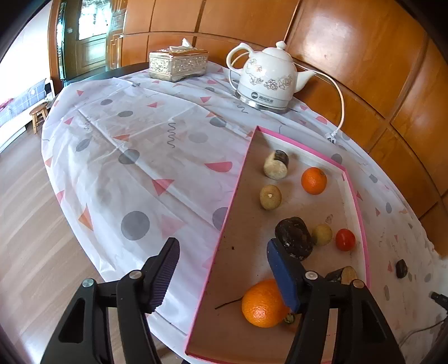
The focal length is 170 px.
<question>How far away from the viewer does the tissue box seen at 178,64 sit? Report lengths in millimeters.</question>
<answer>Approx. 385 mm.</answer>
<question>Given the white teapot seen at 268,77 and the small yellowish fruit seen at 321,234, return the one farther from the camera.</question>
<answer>The white teapot.</answer>
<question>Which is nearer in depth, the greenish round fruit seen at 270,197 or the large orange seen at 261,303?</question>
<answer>The large orange.</answer>
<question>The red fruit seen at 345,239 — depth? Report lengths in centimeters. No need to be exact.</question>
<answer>Approx. 17 cm.</answer>
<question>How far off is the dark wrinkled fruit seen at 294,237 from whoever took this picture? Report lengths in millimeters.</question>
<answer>Approx. 144 mm.</answer>
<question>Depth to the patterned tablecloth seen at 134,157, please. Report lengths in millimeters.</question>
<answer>Approx. 205 mm.</answer>
